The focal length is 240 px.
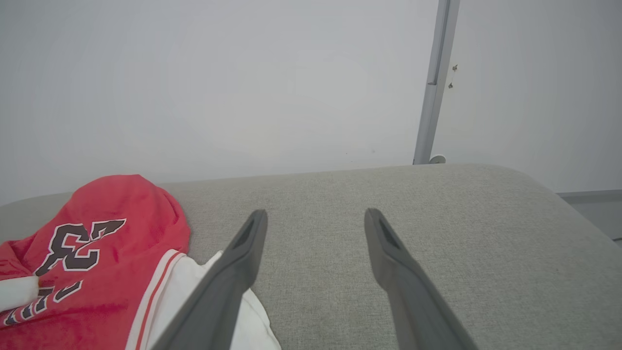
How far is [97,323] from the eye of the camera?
0.21m

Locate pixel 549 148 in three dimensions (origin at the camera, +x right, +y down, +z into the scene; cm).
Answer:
(71.2, -7.7, 70.3)

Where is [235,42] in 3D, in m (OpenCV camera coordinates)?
(-0.151, -0.262, 0.475)

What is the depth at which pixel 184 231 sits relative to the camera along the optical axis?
30.3 cm

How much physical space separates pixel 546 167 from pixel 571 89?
0.800 ft

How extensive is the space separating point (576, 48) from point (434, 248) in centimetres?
70.9

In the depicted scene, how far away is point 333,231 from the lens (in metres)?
0.30

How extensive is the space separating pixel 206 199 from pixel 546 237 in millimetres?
455

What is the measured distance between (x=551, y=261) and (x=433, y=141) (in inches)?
18.65

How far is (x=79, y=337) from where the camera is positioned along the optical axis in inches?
7.94

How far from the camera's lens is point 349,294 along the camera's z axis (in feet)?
0.76

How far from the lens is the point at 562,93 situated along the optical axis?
61.6 cm

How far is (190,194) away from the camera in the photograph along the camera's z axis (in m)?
0.41

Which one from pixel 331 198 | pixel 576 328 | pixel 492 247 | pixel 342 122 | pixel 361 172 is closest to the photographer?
pixel 576 328

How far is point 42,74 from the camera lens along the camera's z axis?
0.48 meters

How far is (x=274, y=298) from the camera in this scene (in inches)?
9.24

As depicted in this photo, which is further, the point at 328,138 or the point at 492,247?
the point at 328,138

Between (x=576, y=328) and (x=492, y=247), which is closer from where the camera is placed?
(x=576, y=328)

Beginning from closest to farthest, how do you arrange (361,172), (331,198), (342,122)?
(331,198) → (361,172) → (342,122)

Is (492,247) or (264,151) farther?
(264,151)

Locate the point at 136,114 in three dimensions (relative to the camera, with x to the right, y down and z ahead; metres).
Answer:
(-0.394, -0.135, 0.535)

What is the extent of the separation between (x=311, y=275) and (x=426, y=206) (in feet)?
0.60

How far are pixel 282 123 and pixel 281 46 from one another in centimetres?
15.9
